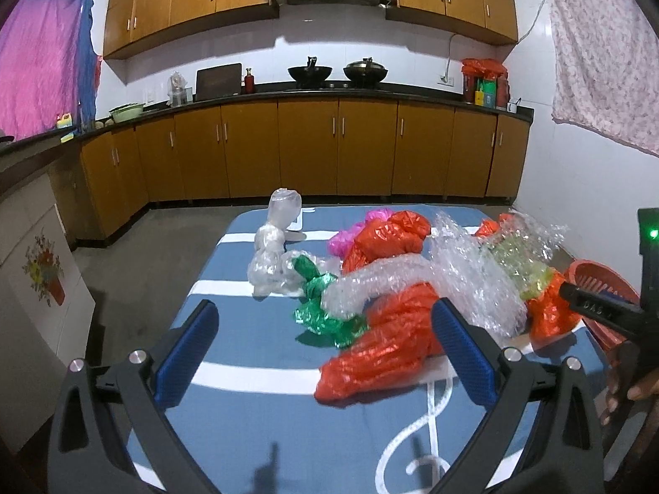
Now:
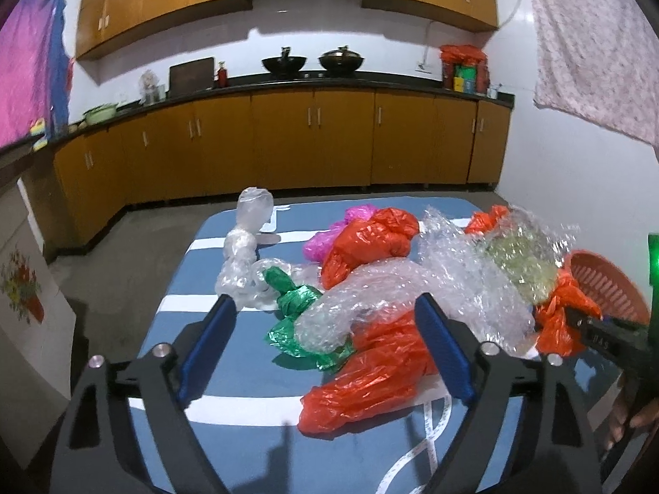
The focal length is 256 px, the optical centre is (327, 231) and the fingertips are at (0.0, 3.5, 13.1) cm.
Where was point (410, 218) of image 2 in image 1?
[422, 220]
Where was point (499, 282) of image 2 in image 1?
[498, 276]
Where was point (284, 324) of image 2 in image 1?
[308, 305]
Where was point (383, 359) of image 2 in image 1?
[393, 333]
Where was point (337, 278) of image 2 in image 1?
[357, 269]
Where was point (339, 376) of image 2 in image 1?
[354, 346]
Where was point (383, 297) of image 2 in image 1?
[395, 281]
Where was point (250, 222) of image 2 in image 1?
[280, 219]
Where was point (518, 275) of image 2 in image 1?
[514, 269]
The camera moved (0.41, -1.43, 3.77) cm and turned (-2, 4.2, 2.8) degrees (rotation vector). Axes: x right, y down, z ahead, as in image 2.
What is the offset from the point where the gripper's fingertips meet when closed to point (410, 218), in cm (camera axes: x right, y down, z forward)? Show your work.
Same point in image 1: (422, 220)
Lens distortion: small
With the camera's turn undone = (422, 220) rotated by (2, -4.2, -2.8) degrees = (401, 207)
Parallax in y = 207 - 218 = -11 px
Pixels from centre = 207 - 231 = -24 px
Depth = (focal length × move down - pixels from centre × move ahead) / parallax = (256 × (-1.43) - (-24) × 3.77) / (-11) = (-366.08 - (-90.48)) / (-11) = -275.6 / (-11) = 25.1 cm
Right of the camera ≈ 8.4 cm
Down from the camera ≈ -1.3 cm
Offset = (right, down, depth) - fingertips = (8.4, -1.3, 25.1) - (0.0, 3.5, 13.1) = (8.4, -4.8, 12.0) cm
If I closed now, would that point be between the fingertips? no
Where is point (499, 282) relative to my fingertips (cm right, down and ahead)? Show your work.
Same point in image 1: (498, 276)
Lens distortion: large, but it mostly cancels out here
With the camera's turn undone = (498, 276) rotated by (2, -4.2, -2.8) degrees = (473, 258)
Parallax in x = 473 - 499 = -26 px
Pixels from centre = 473 - 327 = 146 px
Depth = (focal length × move right - pixels from centre × move ahead) / parallax = (256 × 0.41 - 146 × 3.77) / (-26) = (104.96 - 550.42) / (-26) = -445.46 / (-26) = 17.1 cm
Right of the camera ≈ 14.0 cm
Down from the camera ≈ 4.1 cm
Offset = (right, down, depth) - fingertips = (14.0, 4.1, 17.1) - (0.0, 3.5, 13.1) = (14.0, 0.6, 4.0) cm
If I closed now, would that point be between the fingertips? no
